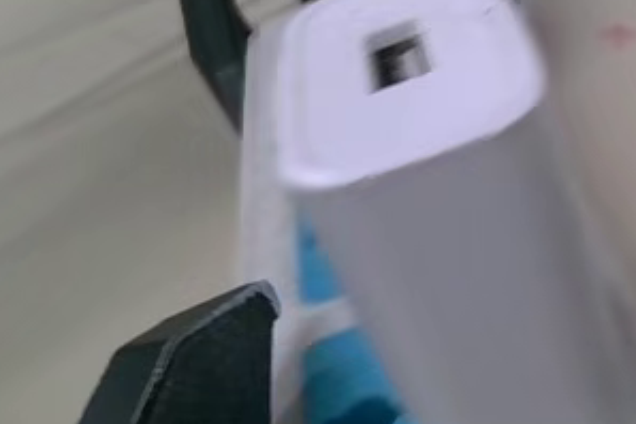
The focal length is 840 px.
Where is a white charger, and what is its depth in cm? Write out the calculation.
Pixel: (459, 246)
Opposite edges: (340, 283), (576, 202)
Apparent size = √((576 − 340)² + (283 − 202)²) = 250 px
Physical size ≈ 2.3 cm
Distance from the camera = focal length × physical size / apparent size = 840 × 2.3 / 250 = 7.7 cm
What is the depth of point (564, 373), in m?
0.082
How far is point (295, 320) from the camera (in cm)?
11.9
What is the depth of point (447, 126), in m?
0.073
